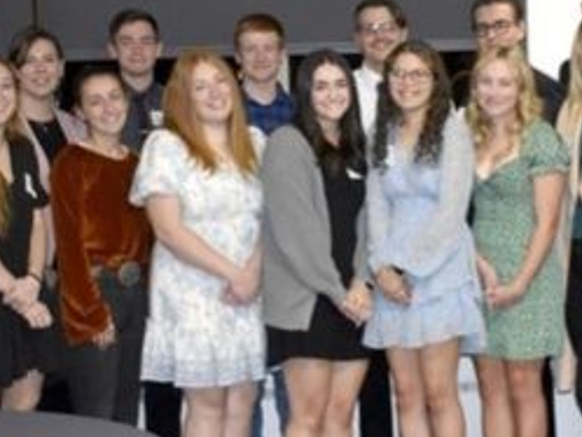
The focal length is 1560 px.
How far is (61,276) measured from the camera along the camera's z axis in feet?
16.5

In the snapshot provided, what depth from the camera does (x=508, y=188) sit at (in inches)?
194

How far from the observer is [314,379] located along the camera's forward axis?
198 inches

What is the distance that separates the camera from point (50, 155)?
5.32 m

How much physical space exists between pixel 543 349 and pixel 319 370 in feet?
2.38

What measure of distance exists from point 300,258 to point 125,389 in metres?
0.78

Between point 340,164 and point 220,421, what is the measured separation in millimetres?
916

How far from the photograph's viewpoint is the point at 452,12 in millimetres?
6624

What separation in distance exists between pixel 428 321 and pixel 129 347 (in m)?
0.99

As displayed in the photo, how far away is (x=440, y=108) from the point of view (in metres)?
4.85

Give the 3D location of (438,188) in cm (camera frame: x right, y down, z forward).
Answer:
(46, -9, 483)

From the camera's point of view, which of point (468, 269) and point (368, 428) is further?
point (368, 428)

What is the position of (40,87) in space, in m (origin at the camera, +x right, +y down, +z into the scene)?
(-0.83, -0.44, 5.38)

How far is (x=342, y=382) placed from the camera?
5.06 metres

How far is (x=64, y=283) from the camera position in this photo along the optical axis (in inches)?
198

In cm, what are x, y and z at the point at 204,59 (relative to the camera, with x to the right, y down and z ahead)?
(-26, -48, 481)

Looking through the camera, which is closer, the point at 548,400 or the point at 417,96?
the point at 417,96

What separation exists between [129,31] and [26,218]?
944 millimetres

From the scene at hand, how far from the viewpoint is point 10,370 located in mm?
4906

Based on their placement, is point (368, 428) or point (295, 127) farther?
point (368, 428)

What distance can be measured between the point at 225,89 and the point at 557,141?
41.5 inches
